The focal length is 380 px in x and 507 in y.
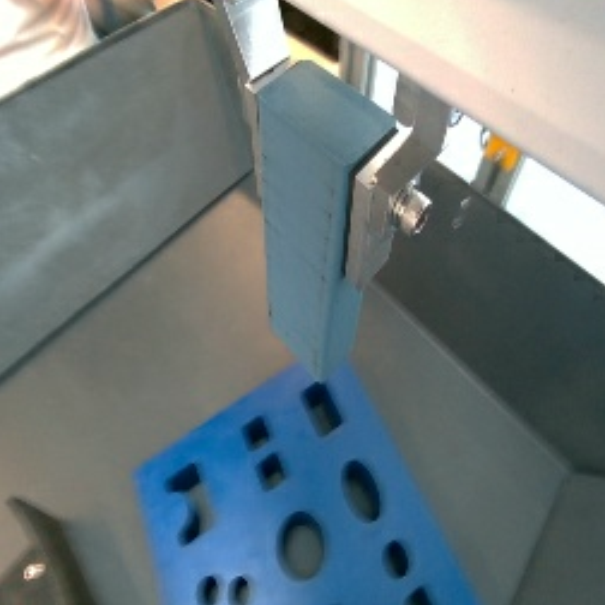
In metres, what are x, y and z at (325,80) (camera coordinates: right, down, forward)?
(0.007, -0.055, 0.123)

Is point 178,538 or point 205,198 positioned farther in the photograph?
point 205,198

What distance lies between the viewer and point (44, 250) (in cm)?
46.5

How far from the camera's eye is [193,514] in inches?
13.72

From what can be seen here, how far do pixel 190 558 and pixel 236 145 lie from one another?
446 millimetres

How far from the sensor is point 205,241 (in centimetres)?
54.2

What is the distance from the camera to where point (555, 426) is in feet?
1.30

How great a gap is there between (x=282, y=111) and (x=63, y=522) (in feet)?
1.36

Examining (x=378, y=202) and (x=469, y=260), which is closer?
(x=378, y=202)

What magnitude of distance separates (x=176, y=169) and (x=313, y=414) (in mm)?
333

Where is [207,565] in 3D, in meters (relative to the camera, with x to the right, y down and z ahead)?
(-0.081, 0.170, 0.320)

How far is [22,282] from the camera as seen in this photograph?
1.494ft

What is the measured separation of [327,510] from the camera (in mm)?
340

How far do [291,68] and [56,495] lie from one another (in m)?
0.43

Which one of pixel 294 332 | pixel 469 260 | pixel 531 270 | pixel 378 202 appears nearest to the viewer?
pixel 378 202

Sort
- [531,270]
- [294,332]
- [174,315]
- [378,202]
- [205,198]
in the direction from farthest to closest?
[205,198]
[174,315]
[531,270]
[294,332]
[378,202]

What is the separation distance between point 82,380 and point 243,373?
195 millimetres

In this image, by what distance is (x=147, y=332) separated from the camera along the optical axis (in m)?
0.48

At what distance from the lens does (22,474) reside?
1.311 ft

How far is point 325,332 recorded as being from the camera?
0.16 meters

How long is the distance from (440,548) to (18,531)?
413 mm

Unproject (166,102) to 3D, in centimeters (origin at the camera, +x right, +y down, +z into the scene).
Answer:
(-19.6, -21.7, 53.3)

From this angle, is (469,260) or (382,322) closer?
(469,260)
